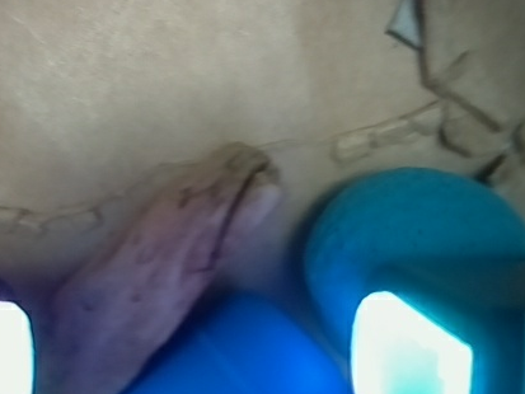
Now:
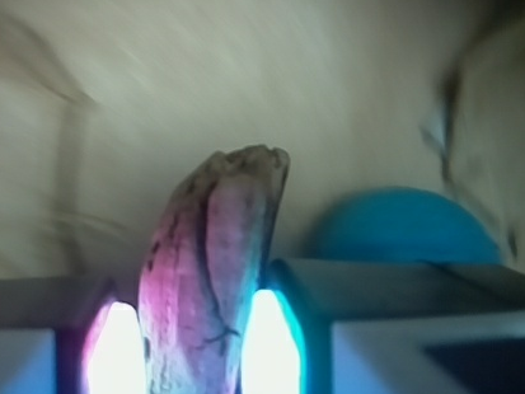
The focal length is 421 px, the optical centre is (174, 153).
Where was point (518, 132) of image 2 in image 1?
[504, 16]
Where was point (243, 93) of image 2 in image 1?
[158, 17]
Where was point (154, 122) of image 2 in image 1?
[51, 74]
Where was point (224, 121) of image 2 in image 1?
[140, 57]
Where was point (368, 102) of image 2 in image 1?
[318, 4]
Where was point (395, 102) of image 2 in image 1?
out of view
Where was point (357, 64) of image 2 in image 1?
out of view
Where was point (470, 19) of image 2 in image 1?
out of view
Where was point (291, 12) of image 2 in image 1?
out of view
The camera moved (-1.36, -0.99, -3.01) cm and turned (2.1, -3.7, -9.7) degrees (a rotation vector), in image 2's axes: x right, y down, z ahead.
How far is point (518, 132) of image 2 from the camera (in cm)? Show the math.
Same point in image 1: (504, 16)
Lens distortion: too large to triangulate
Depth by eye ~ 12.8 cm
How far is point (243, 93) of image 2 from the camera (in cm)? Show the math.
Same point in image 1: (158, 17)
Lens distortion: small
Corrected for the turn = (158, 17) rotated by (-2.1, 3.7, 9.7) degrees = (207, 35)
Disparity in y = 35 - 93 = -58 px
Pixels from centre = 35 - 153 = -118 px
Depth = (focal length * move down - pixels from centre * move ahead) / disparity = (421 * (-0.99) - (-118) * (-3.01)) / (-58) = (-416.79 - 355.18) / (-58) = -771.97 / (-58) = 13.3 cm
